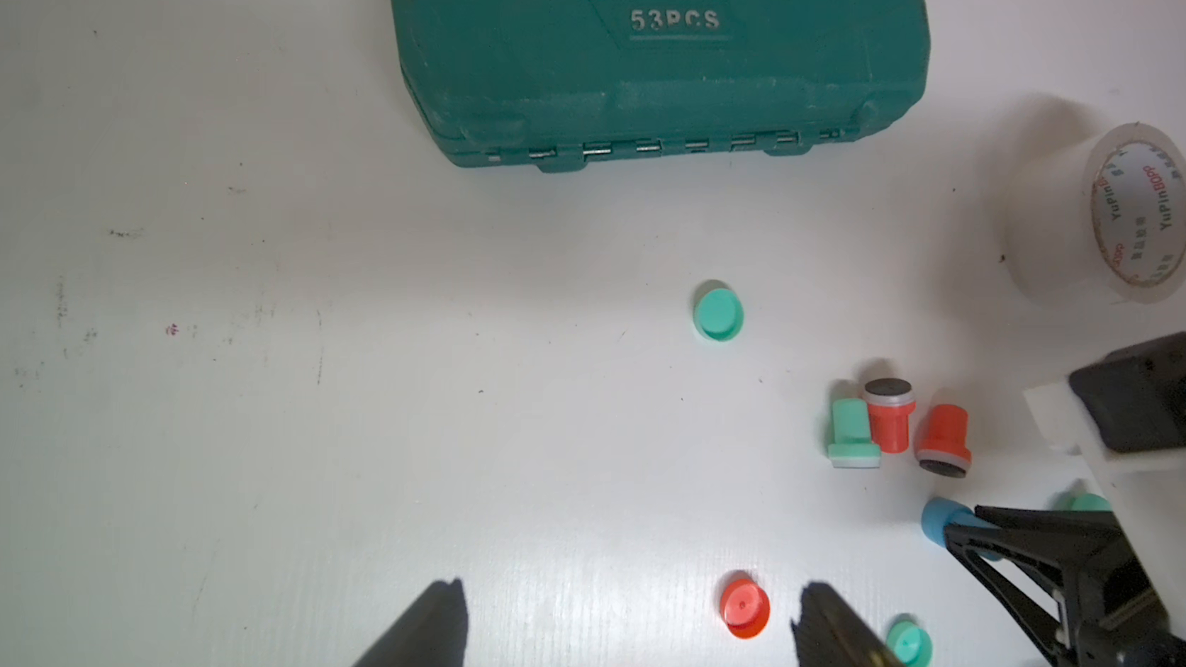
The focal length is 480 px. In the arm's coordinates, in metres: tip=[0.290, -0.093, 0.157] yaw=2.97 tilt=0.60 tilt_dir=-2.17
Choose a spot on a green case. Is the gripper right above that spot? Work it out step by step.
Green case: at (598, 36)
Going straight down, the gripper lands at: (551, 470)
Offset right in the image ≈ 0.011 m
Offset up in the image ≈ 0.172 m
Image right, in the arm's axes = (cos(yaw), sin(yaw)) = (cos(2.97), sin(2.97)) = (-0.985, 0.171)
Image up, in the arm's axes = (-sin(yaw), cos(yaw)) = (-0.171, -0.985)
Move = offset right × image right + offset up × image up = 0.011 × (-0.985, 0.171) + 0.172 × (-0.171, -0.985) = (-0.040, -0.168) m
Goal = tip + move = (0.290, -0.093) + (-0.040, -0.168) = (0.250, -0.261) m
Length of the move = √((-0.040)² + (-0.168)²) = 0.173 m
Lined up (within 0.02 m)? 0.173 ≥ 0.02, so no
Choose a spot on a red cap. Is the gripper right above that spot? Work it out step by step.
Red cap: at (744, 607)
Going straight down, the gripper lands at: (551, 470)
Offset right in the image ≈ 0.104 m
Offset up in the image ≈ -0.072 m
Image right, in the arm's axes = (cos(yaw), sin(yaw)) = (cos(2.97), sin(2.97)) = (-0.985, 0.171)
Image up, in the arm's axes = (-sin(yaw), cos(yaw)) = (-0.171, -0.985)
Move = offset right × image right + offset up × image up = 0.104 × (-0.985, 0.171) + (-0.072) × (-0.171, -0.985) = (-0.090, 0.089) m
Goal = tip + move = (0.290, -0.093) + (-0.090, 0.089) = (0.200, -0.004) m
Length of the move = √((-0.090)² + 0.089²) = 0.127 m
Lined up (within 0.02 m)? 0.127 ≥ 0.02, so no
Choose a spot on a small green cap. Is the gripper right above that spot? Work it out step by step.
Small green cap: at (716, 308)
Going straight down, the gripper lands at: (551, 470)
Offset right in the image ≈ 0.087 m
Offset up in the image ≈ 0.078 m
Image right, in the arm's axes = (cos(yaw), sin(yaw)) = (cos(2.97), sin(2.97)) = (-0.985, 0.171)
Image up, in the arm's axes = (-sin(yaw), cos(yaw)) = (-0.171, -0.985)
Move = offset right × image right + offset up × image up = 0.087 × (-0.985, 0.171) + 0.078 × (-0.171, -0.985) = (-0.099, -0.062) m
Goal = tip + move = (0.290, -0.093) + (-0.099, -0.062) = (0.191, -0.155) m
Length of the move = √((-0.099)² + (-0.062)²) = 0.117 m
Lined up (within 0.02 m)? 0.117 ≥ 0.02, so no
